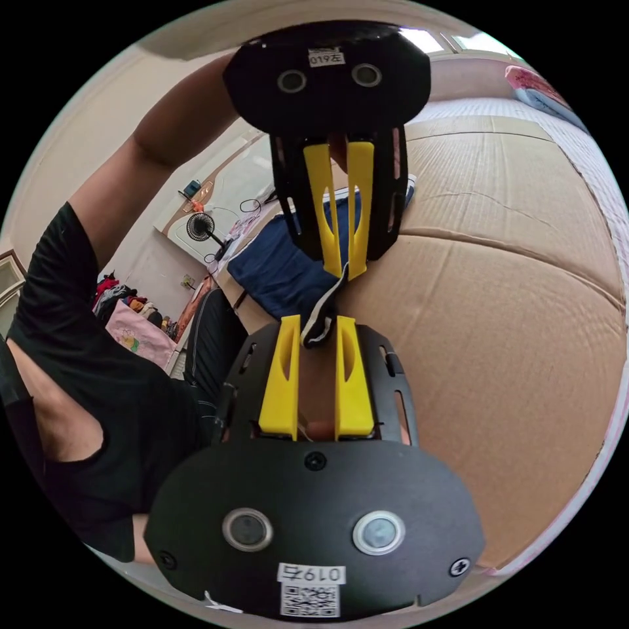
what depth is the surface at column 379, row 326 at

12.8 in

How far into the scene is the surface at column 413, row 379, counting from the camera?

9.8 in

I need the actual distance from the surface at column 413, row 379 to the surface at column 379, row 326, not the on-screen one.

4.5 in

